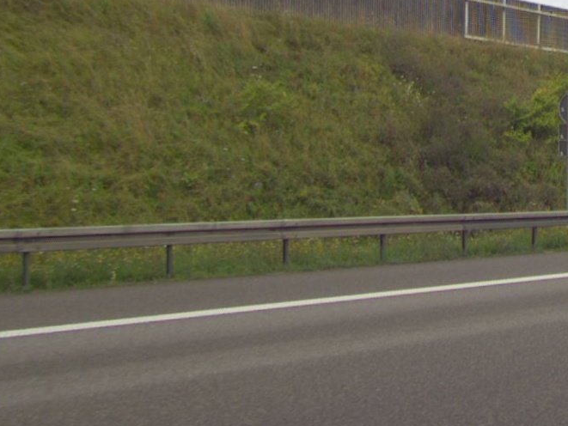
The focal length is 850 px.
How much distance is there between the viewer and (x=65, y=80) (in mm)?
19692

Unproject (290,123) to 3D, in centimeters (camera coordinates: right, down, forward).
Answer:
(20, -215, 2150)

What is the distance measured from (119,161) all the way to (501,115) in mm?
11986

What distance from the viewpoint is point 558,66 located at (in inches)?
1105

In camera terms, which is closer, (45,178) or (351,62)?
(45,178)

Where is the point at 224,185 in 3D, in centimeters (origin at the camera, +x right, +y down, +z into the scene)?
(-118, -57, 1846)

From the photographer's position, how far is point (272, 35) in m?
25.0

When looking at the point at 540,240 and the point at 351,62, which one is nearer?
the point at 540,240

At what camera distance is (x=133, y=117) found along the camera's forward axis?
19.0m

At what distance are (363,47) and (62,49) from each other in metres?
9.77

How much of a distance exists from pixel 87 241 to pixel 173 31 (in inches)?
476

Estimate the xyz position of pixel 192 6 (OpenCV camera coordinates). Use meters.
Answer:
(-2.51, -5.70, 25.01)

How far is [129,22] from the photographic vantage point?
901 inches

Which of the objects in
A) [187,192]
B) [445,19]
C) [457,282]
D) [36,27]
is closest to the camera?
[457,282]

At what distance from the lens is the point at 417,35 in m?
28.8

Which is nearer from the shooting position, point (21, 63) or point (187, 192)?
point (187, 192)

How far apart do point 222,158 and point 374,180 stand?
375cm

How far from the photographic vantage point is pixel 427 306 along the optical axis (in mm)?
9519

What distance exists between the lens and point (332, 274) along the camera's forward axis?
42.3ft

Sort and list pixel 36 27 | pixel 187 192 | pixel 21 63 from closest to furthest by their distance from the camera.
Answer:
pixel 187 192 < pixel 21 63 < pixel 36 27

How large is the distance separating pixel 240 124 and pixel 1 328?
1226 centimetres

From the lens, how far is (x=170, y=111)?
1994 centimetres

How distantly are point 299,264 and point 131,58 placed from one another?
30.5 feet
